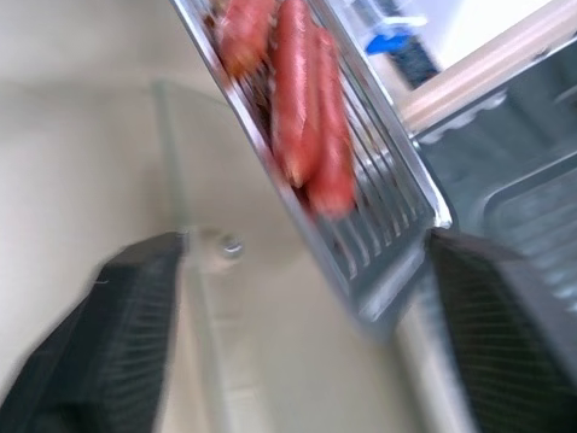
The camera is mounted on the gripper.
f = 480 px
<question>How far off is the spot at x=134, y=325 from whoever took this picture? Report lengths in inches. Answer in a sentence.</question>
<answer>Seen from the camera, the spot at x=134, y=325 lies at a depth of 3 in.</answer>
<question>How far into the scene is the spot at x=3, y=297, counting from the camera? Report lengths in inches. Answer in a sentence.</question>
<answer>Looking through the camera, the spot at x=3, y=297 is about 6 in away.</answer>
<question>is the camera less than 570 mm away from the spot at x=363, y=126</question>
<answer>Yes.</answer>
